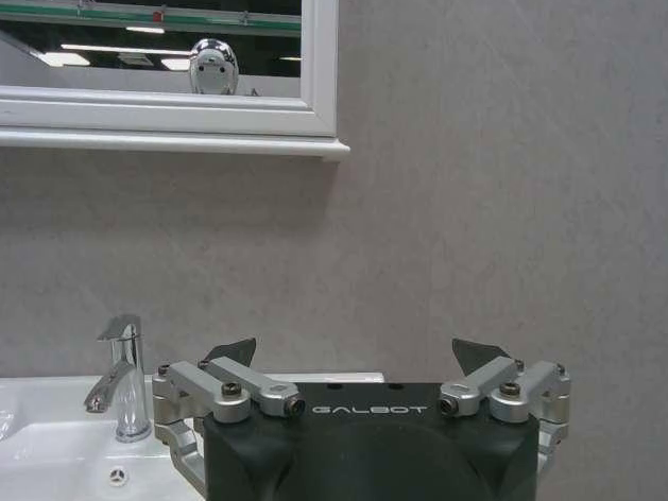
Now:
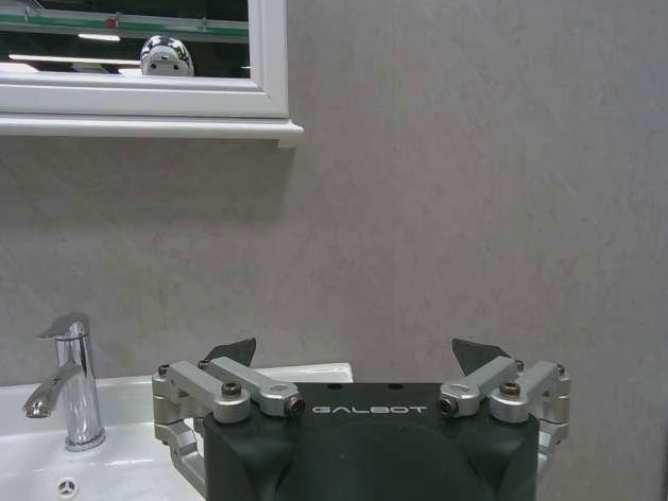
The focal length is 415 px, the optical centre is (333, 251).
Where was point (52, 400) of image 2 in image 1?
[108, 397]
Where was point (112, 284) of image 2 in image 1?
[161, 287]
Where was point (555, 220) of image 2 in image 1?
[600, 240]
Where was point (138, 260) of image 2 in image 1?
[186, 265]
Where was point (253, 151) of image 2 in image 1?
[298, 164]
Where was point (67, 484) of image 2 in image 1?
[118, 473]
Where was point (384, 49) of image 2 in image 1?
[432, 65]
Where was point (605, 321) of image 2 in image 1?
[648, 344]
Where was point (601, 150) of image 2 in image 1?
[653, 169]
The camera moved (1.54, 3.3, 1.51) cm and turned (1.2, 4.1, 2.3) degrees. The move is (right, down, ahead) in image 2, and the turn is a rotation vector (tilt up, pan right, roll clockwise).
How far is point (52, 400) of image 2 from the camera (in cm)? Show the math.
Match in image 1: (108, 397)
Lens distortion: small
Without the rotation = (108, 397) rotated by (-1.2, -4.1, -2.3) degrees = (73, 423)
Shift in y = 423 − 400 = 23 px
Pixels from centre = 423 − 251 = 172 px
Depth = (focal length × move down − pixels from centre × move ahead) ÷ shift = (415 × 3.3 − 172 × 1.51) ÷ 23 = (1369.5 − 259.72) ÷ 23 = 1109.78 ÷ 23 = 48.3 cm
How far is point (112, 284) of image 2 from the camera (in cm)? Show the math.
Match in image 1: (161, 287)
Lens distortion: small
Without the rotation = (161, 287) rotated by (-1.2, -4.1, -2.3) degrees = (126, 305)
Shift in y = 305 − 284 = 21 px
Pixels from centre = 305 − 251 = 54 px
Depth = (focal length × move down − pixels from centre × move ahead) ÷ shift = (415 × 3.3 − 54 × 1.51) ÷ 21 = (1369.5 − 81.54) ÷ 21 = 1287.96 ÷ 21 = 61.3 cm
